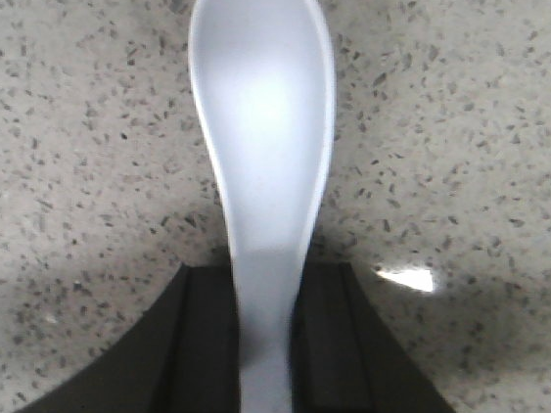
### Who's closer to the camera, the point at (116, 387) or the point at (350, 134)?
Checking the point at (116, 387) against the point at (350, 134), the one with less depth is the point at (116, 387).

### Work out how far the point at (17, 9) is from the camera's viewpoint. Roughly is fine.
The point at (17, 9) lies at roughly 13cm from the camera.

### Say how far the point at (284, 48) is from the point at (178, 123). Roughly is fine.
The segment joining the point at (284, 48) and the point at (178, 123) has a length of 4cm.

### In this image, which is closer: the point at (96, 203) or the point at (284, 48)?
Comparing how far the point at (96, 203) and the point at (284, 48) are from the camera, the nearer is the point at (284, 48).

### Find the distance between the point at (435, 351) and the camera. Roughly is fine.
Along the camera's viewing axis, the point at (435, 351) is 14cm out.

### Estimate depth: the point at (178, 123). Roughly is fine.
Looking through the camera, the point at (178, 123) is about 13cm away.

